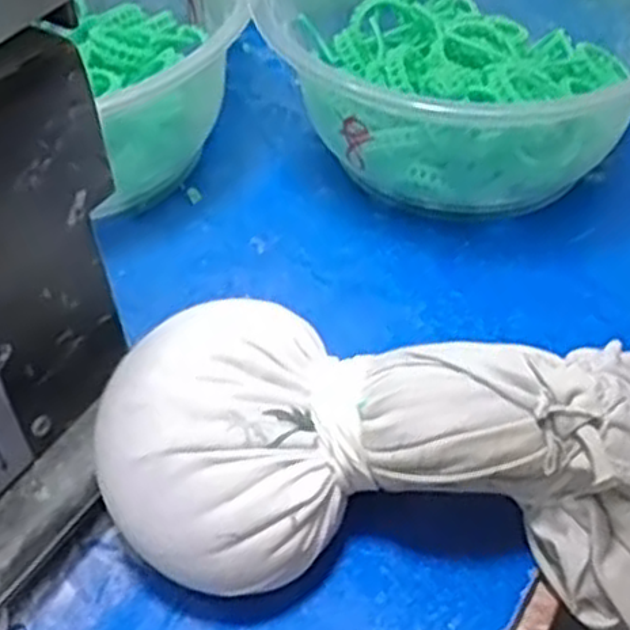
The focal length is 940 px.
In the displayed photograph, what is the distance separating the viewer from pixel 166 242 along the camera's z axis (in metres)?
0.299

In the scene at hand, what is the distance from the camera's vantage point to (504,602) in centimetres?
21.5

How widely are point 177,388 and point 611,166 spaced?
178 millimetres

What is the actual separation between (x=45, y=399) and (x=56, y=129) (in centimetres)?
6.9

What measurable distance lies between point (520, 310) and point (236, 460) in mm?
108

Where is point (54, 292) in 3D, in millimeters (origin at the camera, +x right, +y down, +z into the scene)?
(-58, -5, 211)

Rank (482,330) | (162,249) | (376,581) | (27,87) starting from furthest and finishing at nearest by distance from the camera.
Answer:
(162,249)
(482,330)
(376,581)
(27,87)

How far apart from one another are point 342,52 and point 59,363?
146 millimetres

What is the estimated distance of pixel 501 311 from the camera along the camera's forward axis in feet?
0.888

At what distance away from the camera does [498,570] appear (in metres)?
0.220

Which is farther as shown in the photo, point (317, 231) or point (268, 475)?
point (317, 231)

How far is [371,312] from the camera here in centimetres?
27.3

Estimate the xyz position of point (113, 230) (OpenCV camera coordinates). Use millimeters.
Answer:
(-65, -27, 304)

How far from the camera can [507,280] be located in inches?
11.00

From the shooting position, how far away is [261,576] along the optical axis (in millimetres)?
202

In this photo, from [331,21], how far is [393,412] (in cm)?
17.2

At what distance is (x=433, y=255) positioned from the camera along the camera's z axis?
0.944 ft

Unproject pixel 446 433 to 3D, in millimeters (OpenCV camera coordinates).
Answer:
(27, 25, 196)

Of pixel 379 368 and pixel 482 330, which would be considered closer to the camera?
pixel 379 368

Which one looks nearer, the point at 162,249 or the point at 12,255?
the point at 12,255

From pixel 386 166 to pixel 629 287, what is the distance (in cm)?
8.0

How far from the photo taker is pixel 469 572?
0.220 meters

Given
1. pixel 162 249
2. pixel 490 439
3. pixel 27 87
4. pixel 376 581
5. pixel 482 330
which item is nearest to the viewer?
pixel 27 87
